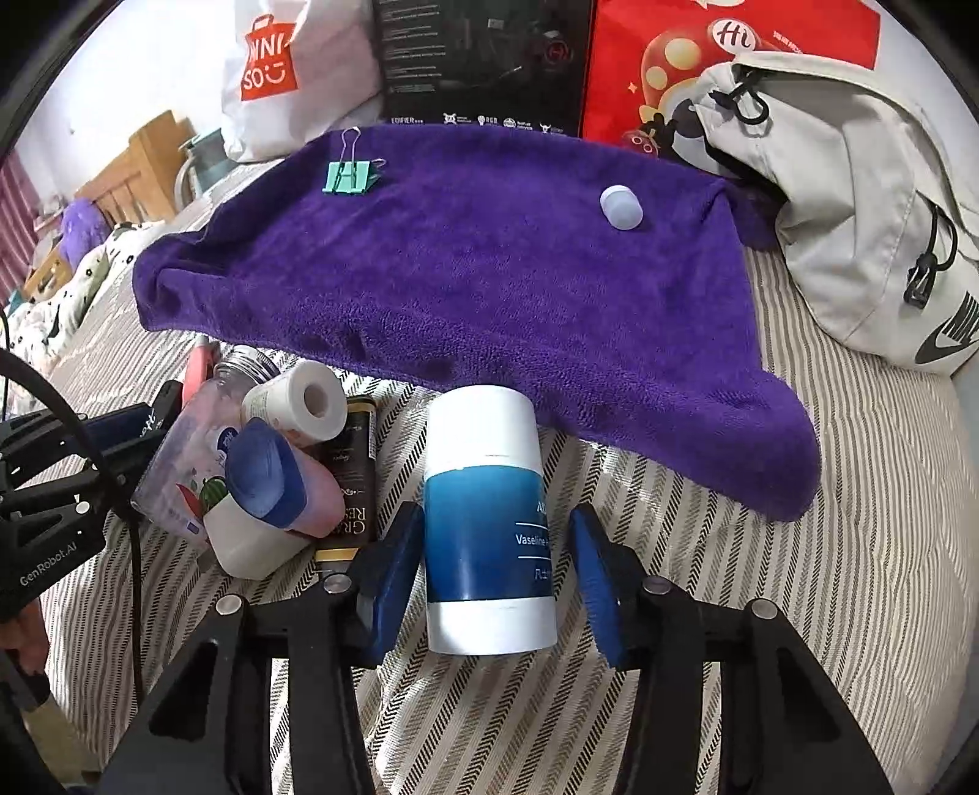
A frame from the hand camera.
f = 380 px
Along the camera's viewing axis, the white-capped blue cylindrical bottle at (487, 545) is 0.089 meters out.
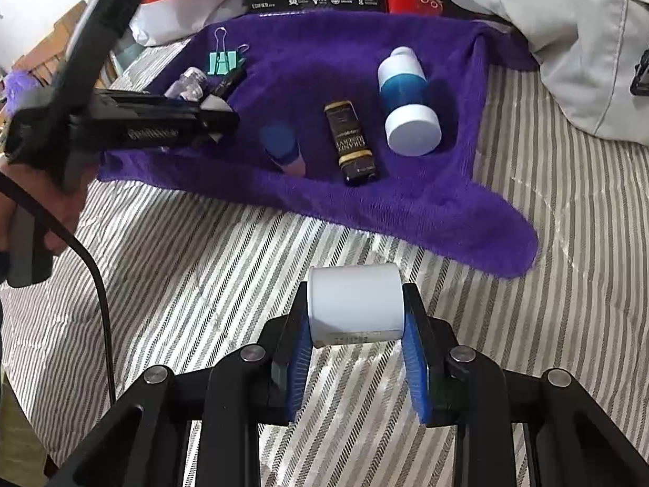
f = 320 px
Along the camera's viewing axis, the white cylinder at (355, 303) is 0.102 meters out.
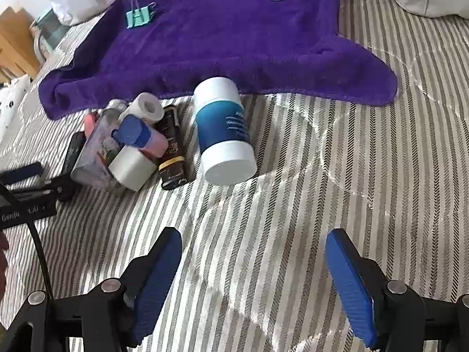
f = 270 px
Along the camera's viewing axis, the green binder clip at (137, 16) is 0.323 meters out.
